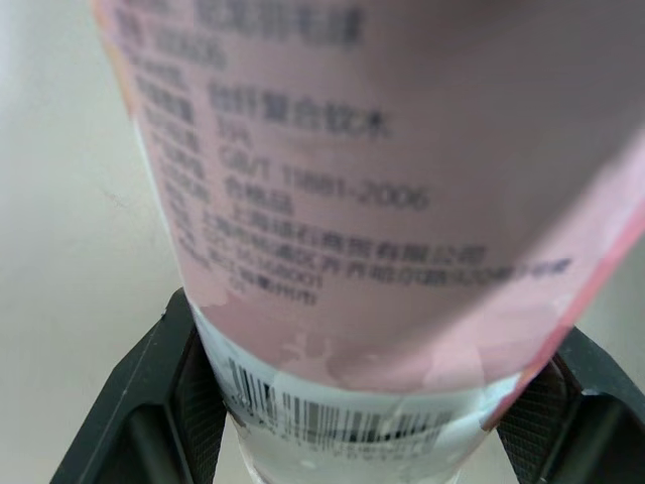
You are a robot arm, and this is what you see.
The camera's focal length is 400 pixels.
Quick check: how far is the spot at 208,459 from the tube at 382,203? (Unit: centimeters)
6 centimeters
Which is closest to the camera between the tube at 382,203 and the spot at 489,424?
the tube at 382,203
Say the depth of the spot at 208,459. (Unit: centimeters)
7 centimeters
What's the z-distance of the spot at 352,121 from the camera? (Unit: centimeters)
4 centimeters
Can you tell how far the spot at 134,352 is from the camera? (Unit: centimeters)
7 centimeters
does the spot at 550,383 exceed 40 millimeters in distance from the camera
yes
